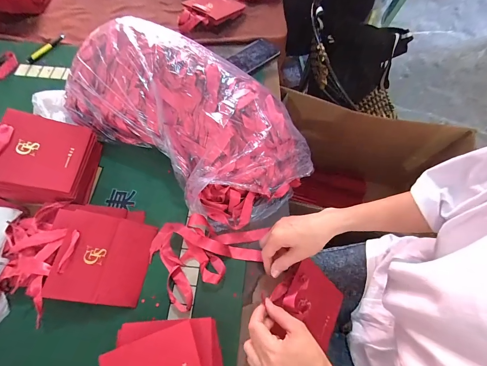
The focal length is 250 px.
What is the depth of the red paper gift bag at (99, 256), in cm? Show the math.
Opposite edges: (53, 221), (155, 236)
Actual size ≈ 17.6 cm
Apparent size = √((155 − 53)² + (236 − 221)²) = 103 px
Distance from the camera = focal length × actual size ÷ apparent size = 250 × 17.6 ÷ 103 = 42.7 cm
